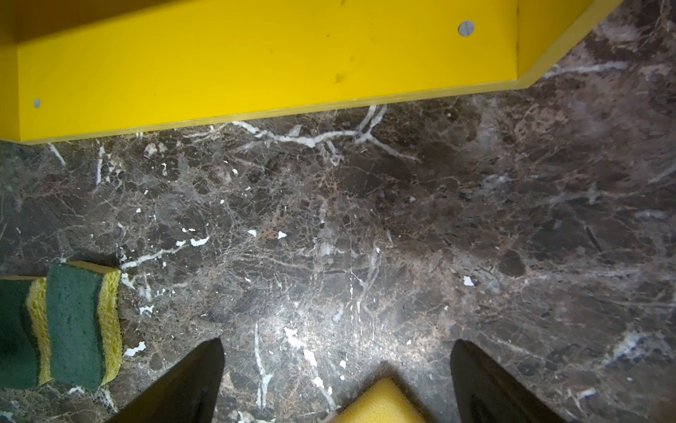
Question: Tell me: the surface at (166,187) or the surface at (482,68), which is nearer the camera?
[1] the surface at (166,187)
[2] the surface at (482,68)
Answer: [2] the surface at (482,68)

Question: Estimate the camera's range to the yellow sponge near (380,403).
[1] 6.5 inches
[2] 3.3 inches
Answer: [1] 6.5 inches

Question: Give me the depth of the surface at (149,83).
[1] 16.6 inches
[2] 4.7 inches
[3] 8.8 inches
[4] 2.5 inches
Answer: [3] 8.8 inches

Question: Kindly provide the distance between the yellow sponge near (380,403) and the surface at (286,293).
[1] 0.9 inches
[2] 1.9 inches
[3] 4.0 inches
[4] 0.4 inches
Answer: [3] 4.0 inches

